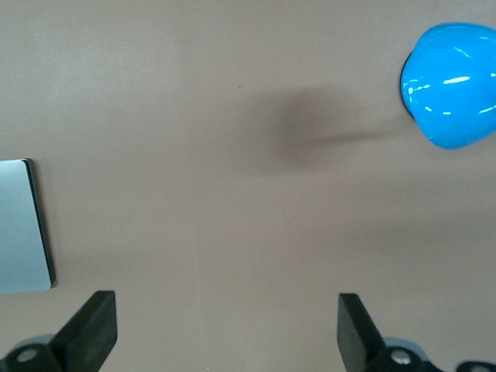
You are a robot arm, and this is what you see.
Operator: What left-right and up-down translation of the end effector aligns it with the blue lamp near <458, 90>, leaving depth alone?
Robot: Right by 7.4 in, up by 4.1 in.
Operator: How much reach is still needed along the approach axis to get level with the blue lamp near <458, 90>?
Robot: 6.8 in.
